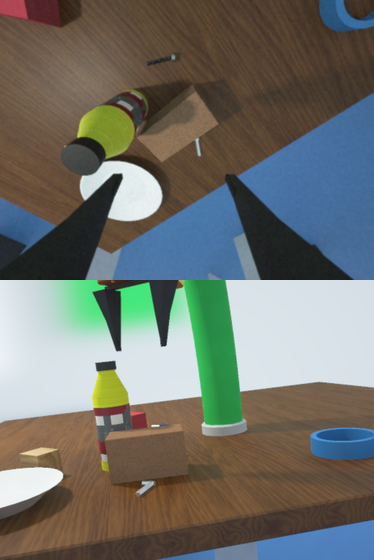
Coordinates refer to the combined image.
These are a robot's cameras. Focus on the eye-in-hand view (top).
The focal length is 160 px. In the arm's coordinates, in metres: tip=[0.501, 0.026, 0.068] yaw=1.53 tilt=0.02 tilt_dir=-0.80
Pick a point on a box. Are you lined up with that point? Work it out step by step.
Box: pixel (177, 125)
Spot straight below the gripper: (175, 121)
Error right in the image: about 0.002 m
Error up in the image: about -0.005 m
Image right, in the arm's axes = (cos(yaw), sin(yaw)) = (cos(1.53), sin(1.53)) = (0.041, 0.999)
Image up, in the arm's axes = (-sin(yaw), cos(yaw)) = (-0.999, 0.041)
Move = error right * image right + error up * image up = 0.002 * (0.041, 0.999) + (-0.005) * (-0.999, 0.041) = (0.005, 0.002) m
Goal = tip + move = (0.501, 0.026) + (0.005, 0.002) = (0.506, 0.028) m
Length of the move = sqrt(0.005^2 + 0.002^2) = 0.005 m
Lined up (within 0.02 m)? 0.005 < 0.02, so yes
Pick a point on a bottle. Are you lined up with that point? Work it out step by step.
Bottle: pixel (105, 132)
Spot straight below the gripper: (175, 121)
Error right in the image: about -0.063 m
Error up in the image: about 0.016 m (measured parallel to the ground, though from here the point appears below the landing spot)
Image right, in the arm's axes = (cos(yaw), sin(yaw)) = (cos(1.53), sin(1.53)) = (0.041, 0.999)
Image up, in the arm's axes = (-sin(yaw), cos(yaw)) = (-0.999, 0.041)
Move = error right * image right + error up * image up = -0.063 * (0.041, 0.999) + 0.016 * (-0.999, 0.041) = (-0.019, -0.062) m
Goal = tip + move = (0.501, 0.026) + (-0.019, -0.062) = (0.482, -0.036) m
Length of the move = sqrt((-0.019)^2 + (-0.062)^2) = 0.065 m
Lined up (within 0.02 m)? 0.065 >= 0.02, so no
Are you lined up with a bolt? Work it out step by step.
Bolt: pixel (162, 60)
Spot straight below the gripper: (175, 121)
Error right in the image: about -0.021 m
Error up in the image: about 0.074 m
Image right, in the arm's axes = (cos(yaw), sin(yaw)) = (cos(1.53), sin(1.53)) = (0.041, 0.999)
Image up, in the arm's axes = (-sin(yaw), cos(yaw)) = (-0.999, 0.041)
Move = error right * image right + error up * image up = -0.021 * (0.041, 0.999) + 0.074 * (-0.999, 0.041) = (-0.075, -0.018) m
Goal = tip + move = (0.501, 0.026) + (-0.075, -0.018) = (0.426, 0.008) m
Length of the move = sqrt((-0.075)^2 + (-0.018)^2) = 0.077 m
Lined up (within 0.02 m)? 0.077 >= 0.02, so no
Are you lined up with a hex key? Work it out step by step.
Hex key: pixel (197, 147)
Spot straight below the gripper: (175, 121)
Error right in the image: about 0.042 m
Error up in the image: about -0.071 m
Image right, in the arm's axes = (cos(yaw), sin(yaw)) = (cos(1.53), sin(1.53)) = (0.041, 0.999)
Image up, in the arm's axes = (-sin(yaw), cos(yaw)) = (-0.999, 0.041)
Move = error right * image right + error up * image up = 0.042 * (0.041, 0.999) + (-0.071) * (-0.999, 0.041) = (0.073, 0.039) m
Goal = tip + move = (0.501, 0.026) + (0.073, 0.039) = (0.574, 0.065) m
Length of the move = sqrt(0.073^2 + 0.039^2) = 0.083 m
Lined up (within 0.02 m)? 0.083 >= 0.02, so no
